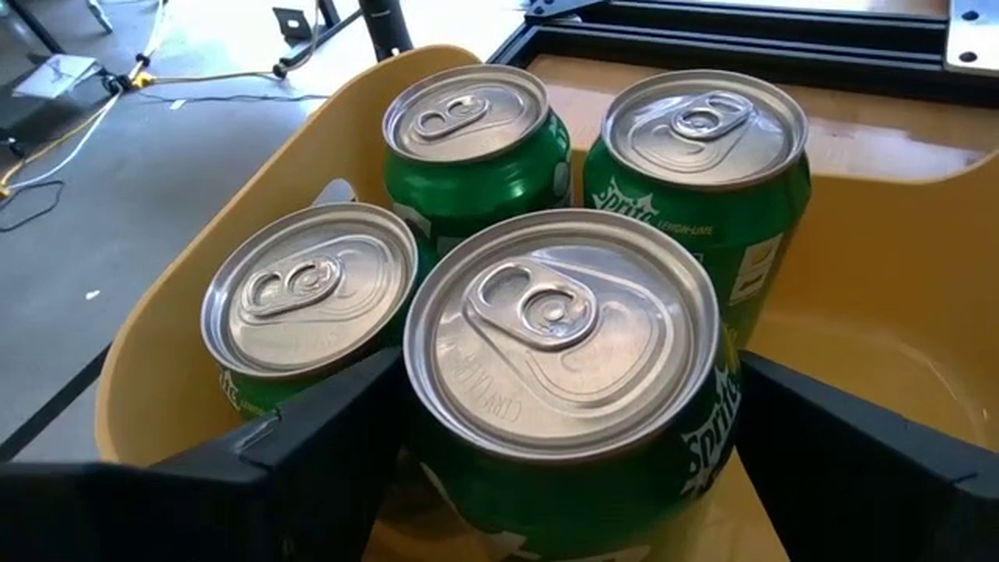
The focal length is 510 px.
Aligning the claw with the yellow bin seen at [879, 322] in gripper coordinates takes 5.7 inches right and 1.2 inches down.
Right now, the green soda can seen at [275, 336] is 2.2 inches from the gripper tips.
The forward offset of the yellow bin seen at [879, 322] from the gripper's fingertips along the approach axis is 3.7 inches.
